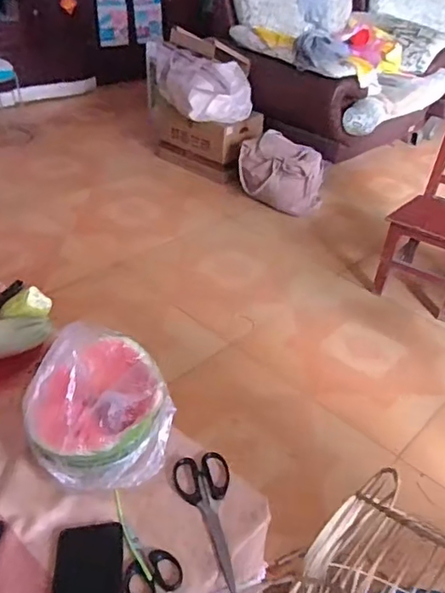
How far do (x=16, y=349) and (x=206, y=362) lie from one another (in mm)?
746

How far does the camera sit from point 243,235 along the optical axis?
2.170 meters

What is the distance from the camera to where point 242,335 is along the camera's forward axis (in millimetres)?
1585

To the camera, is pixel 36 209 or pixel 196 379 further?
pixel 36 209

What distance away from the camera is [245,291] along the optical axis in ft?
6.008

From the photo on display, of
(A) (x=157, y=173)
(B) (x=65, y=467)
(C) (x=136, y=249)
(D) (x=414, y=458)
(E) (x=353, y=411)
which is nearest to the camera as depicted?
(B) (x=65, y=467)

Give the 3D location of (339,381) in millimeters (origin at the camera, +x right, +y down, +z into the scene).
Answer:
(367, 266, 1564)

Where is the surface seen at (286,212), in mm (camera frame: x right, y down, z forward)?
(284, -370, 2271)

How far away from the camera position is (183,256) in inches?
80.11

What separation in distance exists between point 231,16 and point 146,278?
1450 mm

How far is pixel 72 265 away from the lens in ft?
6.215

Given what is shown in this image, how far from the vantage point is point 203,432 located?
139.4cm

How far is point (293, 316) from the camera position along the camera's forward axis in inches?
68.51

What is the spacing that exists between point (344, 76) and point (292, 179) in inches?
18.12

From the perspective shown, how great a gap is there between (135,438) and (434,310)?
4.482ft

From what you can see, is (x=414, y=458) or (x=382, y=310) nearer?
(x=414, y=458)

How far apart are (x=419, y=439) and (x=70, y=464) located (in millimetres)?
1022

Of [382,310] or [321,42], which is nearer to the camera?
[382,310]

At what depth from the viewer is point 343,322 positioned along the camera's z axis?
173.1cm

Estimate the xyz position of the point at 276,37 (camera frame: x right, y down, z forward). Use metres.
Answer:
(0.244, -1.159, 2.363)

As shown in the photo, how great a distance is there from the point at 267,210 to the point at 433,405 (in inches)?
46.95

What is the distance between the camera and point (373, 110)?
2326 millimetres

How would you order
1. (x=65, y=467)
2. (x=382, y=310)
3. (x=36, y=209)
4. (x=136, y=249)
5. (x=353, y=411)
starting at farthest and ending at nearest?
(x=36, y=209) → (x=136, y=249) → (x=382, y=310) → (x=353, y=411) → (x=65, y=467)
